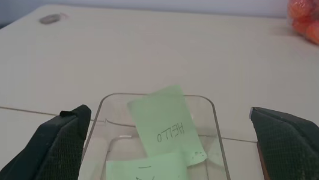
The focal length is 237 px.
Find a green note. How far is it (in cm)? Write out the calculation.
Position in the image: (166, 130)
Edges: (141, 140), (193, 121)
Apparent size = √((193 - 141)² + (140 - 121)²) = 55 px
Physical size ≈ 5.0 cm
Depth = focal length · physical size / apparent size = 237 · 5.0 / 55 = 21.5 cm
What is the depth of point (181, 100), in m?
0.214
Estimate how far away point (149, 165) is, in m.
0.198
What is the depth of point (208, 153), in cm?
22.3
